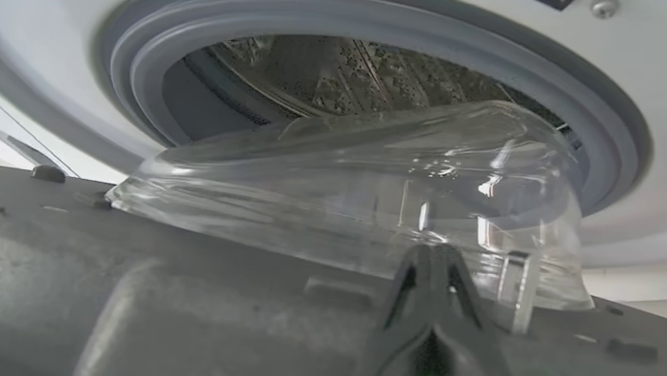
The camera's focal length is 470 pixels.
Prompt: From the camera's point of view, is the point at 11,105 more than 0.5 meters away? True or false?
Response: False

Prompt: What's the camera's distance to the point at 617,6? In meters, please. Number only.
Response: 0.147

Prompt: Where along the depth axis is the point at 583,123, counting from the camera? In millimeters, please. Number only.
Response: 215

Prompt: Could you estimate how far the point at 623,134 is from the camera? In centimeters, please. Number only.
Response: 22.1

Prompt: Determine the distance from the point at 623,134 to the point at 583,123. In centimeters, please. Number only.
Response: 2.8

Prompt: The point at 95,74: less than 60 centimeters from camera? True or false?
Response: True

